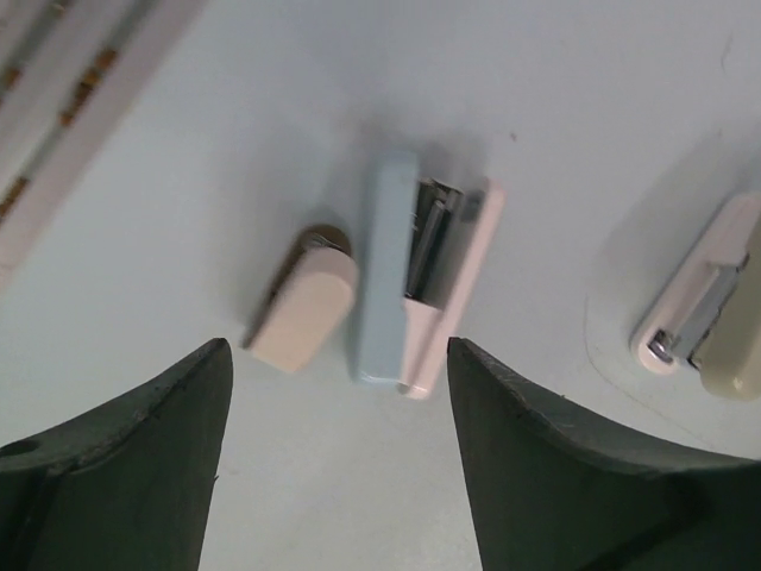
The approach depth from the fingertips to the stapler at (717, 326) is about five centimetres.
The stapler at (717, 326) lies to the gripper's right.
